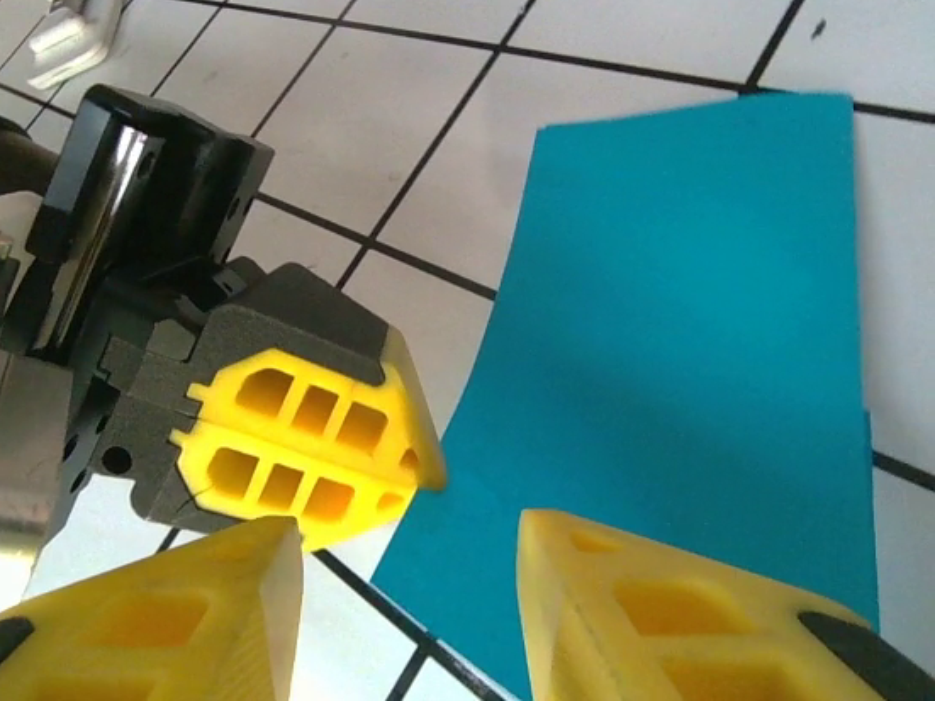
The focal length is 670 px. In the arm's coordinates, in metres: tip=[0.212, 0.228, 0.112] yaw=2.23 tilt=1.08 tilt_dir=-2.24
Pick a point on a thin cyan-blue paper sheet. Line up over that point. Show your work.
Thin cyan-blue paper sheet: at (666, 394)
Spot straight below the gripper: (570, 628)
Offset right in the image ~ 0.036 m
Offset up in the image ~ 0.057 m
Image right, in the arm's axes = (cos(yaw), sin(yaw)) = (cos(2.23), sin(2.23)) = (-0.612, 0.790)
Image up, in the arm's axes = (-sin(yaw), cos(yaw)) = (-0.790, -0.612)
Move = offset right * image right + offset up * image up = 0.036 * (-0.612, 0.790) + 0.057 * (-0.790, -0.612) = (-0.067, -0.006) m
New position = tip + move = (0.212, 0.228) + (-0.067, -0.006) = (0.145, 0.222) m
Length of the move = sqrt((-0.067)**2 + (-0.006)**2) = 0.067 m
Lined up already (within 0.02 m)? 0.067 >= 0.02, so no
